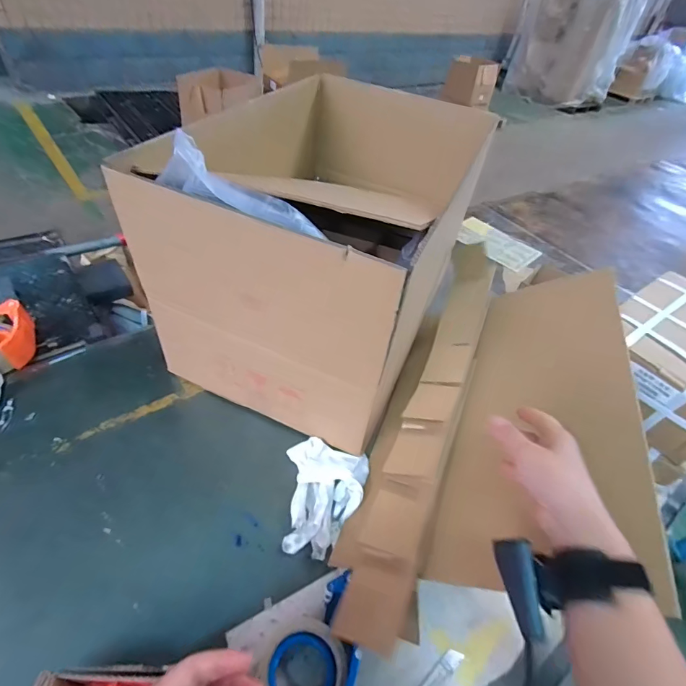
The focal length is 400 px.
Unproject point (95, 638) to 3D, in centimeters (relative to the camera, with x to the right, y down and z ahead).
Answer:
(-29.4, 35.2, 47.8)

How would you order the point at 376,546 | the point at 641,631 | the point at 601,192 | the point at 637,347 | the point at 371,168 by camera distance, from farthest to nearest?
1. the point at 601,192
2. the point at 371,168
3. the point at 637,347
4. the point at 376,546
5. the point at 641,631

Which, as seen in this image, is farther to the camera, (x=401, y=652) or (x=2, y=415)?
(x=2, y=415)

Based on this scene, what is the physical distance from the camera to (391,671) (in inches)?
18.87

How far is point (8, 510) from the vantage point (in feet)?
1.811

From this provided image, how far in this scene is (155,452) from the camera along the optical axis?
635 mm

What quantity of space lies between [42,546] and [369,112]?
100.1cm

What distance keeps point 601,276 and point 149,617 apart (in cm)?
82.6

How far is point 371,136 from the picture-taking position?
0.956 metres

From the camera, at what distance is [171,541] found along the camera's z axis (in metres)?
0.556

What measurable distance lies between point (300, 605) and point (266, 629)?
0.154ft

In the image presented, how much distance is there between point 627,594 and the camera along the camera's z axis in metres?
0.278

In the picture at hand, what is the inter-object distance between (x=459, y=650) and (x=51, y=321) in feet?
2.933

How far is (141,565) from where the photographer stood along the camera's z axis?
0.534 meters

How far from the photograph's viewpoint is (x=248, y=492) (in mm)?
605

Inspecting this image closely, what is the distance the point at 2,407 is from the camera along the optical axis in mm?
651

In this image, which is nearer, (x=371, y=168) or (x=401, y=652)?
(x=401, y=652)

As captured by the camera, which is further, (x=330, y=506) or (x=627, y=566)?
(x=330, y=506)

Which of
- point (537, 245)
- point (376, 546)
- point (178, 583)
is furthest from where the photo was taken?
point (537, 245)

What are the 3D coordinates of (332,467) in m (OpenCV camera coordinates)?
(-0.016, 0.195, 0.629)

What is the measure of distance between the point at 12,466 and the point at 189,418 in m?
0.255

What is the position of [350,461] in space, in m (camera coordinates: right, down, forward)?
(0.012, 0.188, 0.641)

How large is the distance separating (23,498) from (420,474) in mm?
556
